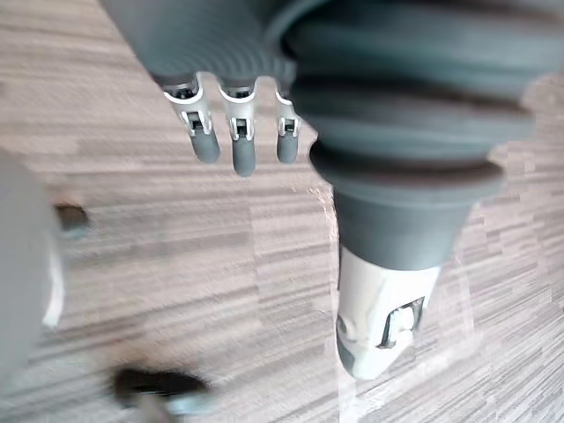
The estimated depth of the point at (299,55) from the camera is 6.4 cm.
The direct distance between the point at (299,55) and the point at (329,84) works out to 1.1 cm.
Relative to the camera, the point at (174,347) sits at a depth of 54.6 cm.
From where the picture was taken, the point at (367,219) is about 7.5 cm away.
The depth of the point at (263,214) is 66.6 cm.
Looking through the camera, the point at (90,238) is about 49.8 cm away.
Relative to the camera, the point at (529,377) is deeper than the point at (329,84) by 120.0 cm.
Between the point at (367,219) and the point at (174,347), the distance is 59.7 cm.
